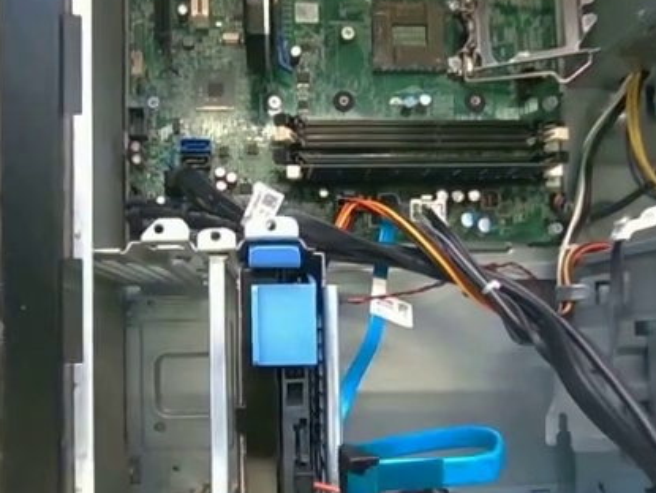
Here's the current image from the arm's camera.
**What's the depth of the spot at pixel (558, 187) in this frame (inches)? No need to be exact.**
14 inches.

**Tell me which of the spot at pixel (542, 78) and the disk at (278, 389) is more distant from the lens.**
The spot at pixel (542, 78).

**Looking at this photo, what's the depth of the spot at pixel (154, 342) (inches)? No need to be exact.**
14 inches.

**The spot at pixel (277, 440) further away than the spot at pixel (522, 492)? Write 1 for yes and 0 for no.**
0

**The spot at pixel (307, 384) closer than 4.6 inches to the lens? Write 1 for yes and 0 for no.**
0

